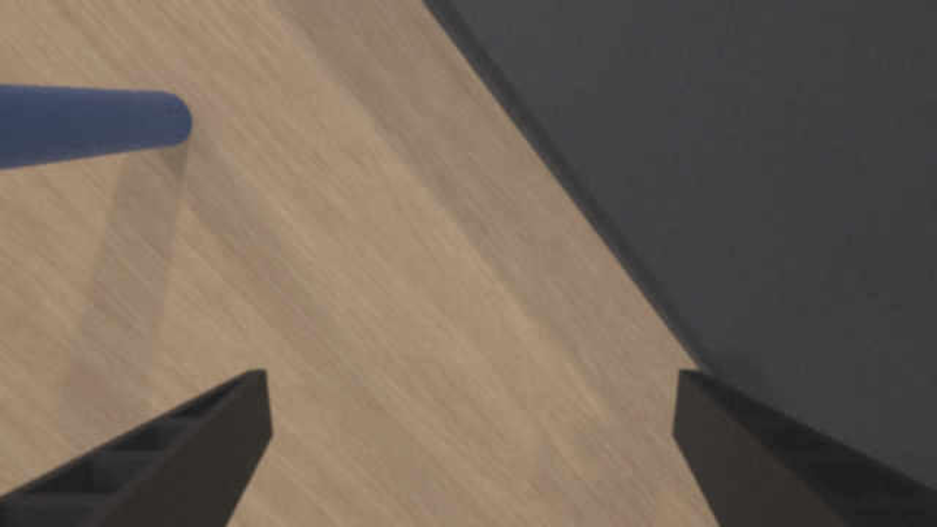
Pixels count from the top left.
Figure out whether pixel 851,290 lies left or right of the hand.
[1] right
[2] left
1
Is pixel 905,283 left or right of the gripper, and by how much?
[1] right by 8.2 centimeters
[2] left by 8.2 centimeters
1
For this image, determine the depth of pixel 851,290.
[1] 10.3 centimeters
[2] 2.3 centimeters
[3] 3.8 centimeters
[4] 6.3 centimeters
1
How far apart are the jaw tips and pixel 883,103?
[1] 8.9 centimeters
[2] 13.8 centimeters
1
wrist camera: gripper needs up or down to point at pixel 905,283?
[1] down
[2] up
2
Please tell me how far I should go up or down in the gripper's frame to center on pixel 851,290. Use cm.
Up by 2.0 centimeters.
